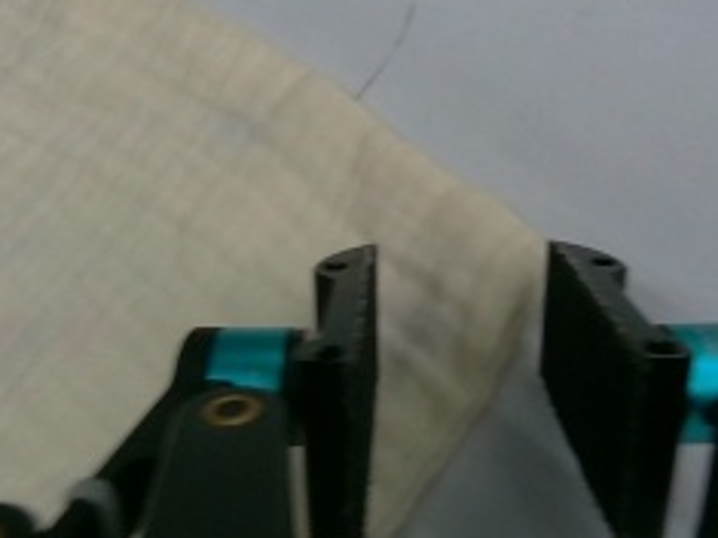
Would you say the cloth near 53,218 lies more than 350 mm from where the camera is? no
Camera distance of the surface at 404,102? 134 mm
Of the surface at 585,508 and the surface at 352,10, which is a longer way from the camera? the surface at 352,10
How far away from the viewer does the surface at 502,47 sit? 134 mm
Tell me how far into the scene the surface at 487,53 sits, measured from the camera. 135 mm
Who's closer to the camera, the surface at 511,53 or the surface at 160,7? the surface at 511,53
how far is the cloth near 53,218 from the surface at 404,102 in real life 77 mm
